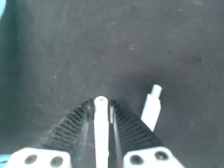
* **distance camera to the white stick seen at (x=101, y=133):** 134 millimeters
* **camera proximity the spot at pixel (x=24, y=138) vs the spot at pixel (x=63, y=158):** The spot at pixel (x=63, y=158)
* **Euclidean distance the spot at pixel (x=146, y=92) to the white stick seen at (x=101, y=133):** 56 millimeters
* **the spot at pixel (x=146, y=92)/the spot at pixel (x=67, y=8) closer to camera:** The spot at pixel (x=67, y=8)
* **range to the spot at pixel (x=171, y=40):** 131 millimeters
